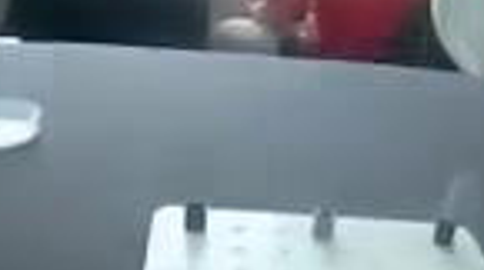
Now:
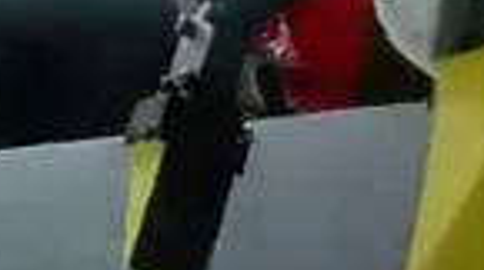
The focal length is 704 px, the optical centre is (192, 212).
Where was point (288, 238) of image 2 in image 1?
[351, 144]
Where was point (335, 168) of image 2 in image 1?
[388, 103]
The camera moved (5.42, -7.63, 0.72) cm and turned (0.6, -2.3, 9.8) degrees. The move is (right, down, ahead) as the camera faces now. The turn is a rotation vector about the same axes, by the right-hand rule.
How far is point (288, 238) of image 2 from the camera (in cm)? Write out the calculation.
Same point in image 1: (351, 144)
Lens distortion: small
With the camera's turn undone = (351, 144) rotated by (-0.6, 2.3, -9.8) degrees = (367, 122)
Parallax in y = 122 - 238 = -116 px
Pixels from centre = 122 - 212 = -90 px
Depth = (focal length · move down - pixels from centre · move ahead) / parallax = (704 · (-7.63) - (-90) · 0.72) / (-116) = (-5371.52 - (-64.8)) / (-116) = -5306.72 / (-116) = 45.7 cm
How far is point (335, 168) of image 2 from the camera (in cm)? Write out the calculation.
Same point in image 1: (388, 103)
Lens distortion: too large to triangulate
Estimated depth ≈ 54.4 cm
